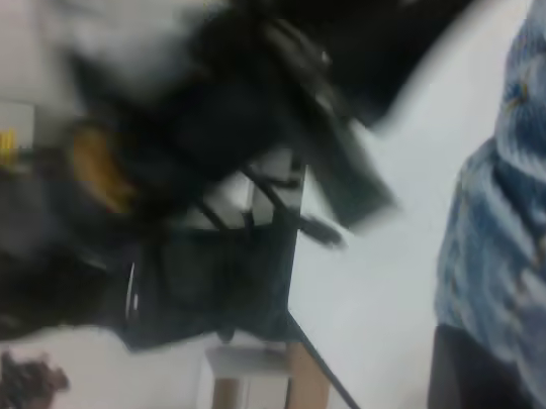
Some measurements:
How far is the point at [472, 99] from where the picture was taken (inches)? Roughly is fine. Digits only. 20
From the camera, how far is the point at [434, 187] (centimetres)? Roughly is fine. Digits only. 55
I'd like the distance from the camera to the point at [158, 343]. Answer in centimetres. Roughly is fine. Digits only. 209
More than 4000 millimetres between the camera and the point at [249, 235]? nope
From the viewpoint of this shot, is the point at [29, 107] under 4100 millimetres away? yep
